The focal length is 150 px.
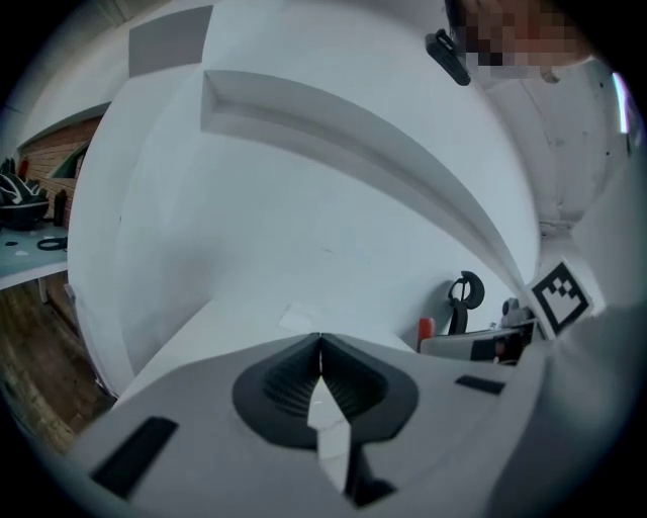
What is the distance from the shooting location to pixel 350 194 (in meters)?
0.52

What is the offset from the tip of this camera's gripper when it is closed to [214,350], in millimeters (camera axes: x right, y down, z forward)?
(-248, 150, 156)

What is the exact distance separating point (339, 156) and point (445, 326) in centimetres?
113.8

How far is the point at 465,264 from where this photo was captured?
0.76m

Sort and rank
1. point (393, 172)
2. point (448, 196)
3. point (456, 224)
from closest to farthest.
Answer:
point (393, 172) → point (448, 196) → point (456, 224)

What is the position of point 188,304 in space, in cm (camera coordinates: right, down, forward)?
(-48.1, 16.1, 42.8)

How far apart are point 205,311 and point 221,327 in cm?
8.7

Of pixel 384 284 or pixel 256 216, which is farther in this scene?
pixel 384 284

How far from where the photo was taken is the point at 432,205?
2.032 feet

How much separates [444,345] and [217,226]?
0.58 meters

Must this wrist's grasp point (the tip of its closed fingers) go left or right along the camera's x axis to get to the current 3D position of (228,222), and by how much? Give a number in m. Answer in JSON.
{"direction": "left", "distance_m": 0.308}

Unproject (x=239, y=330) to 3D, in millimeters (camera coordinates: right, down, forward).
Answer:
(-233, 198, 368)

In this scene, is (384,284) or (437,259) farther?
(437,259)

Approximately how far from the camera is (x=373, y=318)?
61.7 centimetres

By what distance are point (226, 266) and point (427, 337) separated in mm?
535

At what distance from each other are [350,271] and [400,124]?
534 mm

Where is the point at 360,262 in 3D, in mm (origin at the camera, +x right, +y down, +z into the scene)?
(140, 13, 563)

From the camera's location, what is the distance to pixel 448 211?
0.65 meters

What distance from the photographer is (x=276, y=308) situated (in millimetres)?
508

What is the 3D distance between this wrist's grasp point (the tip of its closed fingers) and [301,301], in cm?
43.8

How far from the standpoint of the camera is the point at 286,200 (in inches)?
18.45

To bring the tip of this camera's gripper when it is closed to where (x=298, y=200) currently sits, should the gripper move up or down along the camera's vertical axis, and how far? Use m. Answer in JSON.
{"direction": "up", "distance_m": 0.245}

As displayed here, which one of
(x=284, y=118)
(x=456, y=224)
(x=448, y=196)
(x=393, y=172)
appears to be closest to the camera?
(x=284, y=118)

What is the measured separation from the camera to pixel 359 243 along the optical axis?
1.806 feet

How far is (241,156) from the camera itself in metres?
0.41

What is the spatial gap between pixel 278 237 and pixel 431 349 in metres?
0.47

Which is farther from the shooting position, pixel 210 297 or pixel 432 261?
pixel 432 261
